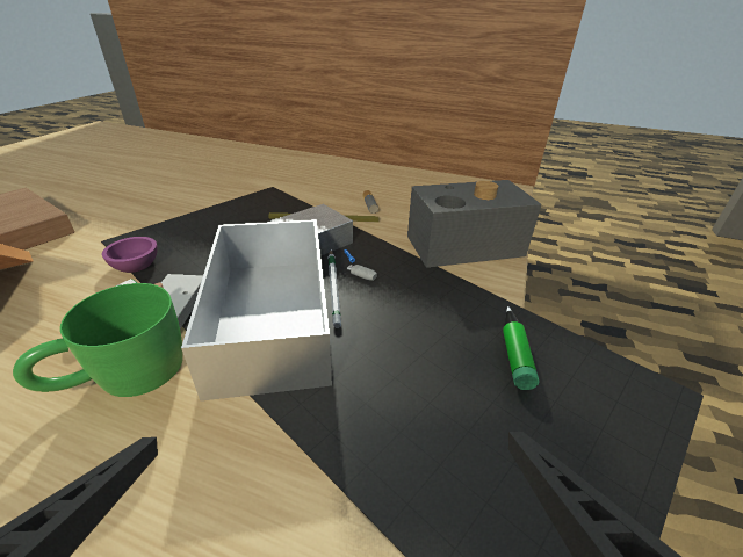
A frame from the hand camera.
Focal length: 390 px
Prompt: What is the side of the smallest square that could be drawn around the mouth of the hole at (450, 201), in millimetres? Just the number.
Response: 34

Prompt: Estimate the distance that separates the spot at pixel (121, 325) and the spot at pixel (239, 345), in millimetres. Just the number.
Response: 131

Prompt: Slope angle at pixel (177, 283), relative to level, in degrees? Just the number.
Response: 0

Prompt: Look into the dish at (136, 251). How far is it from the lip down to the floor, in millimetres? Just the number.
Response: 15

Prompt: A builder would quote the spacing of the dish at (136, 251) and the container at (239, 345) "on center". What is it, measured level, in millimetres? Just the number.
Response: 188

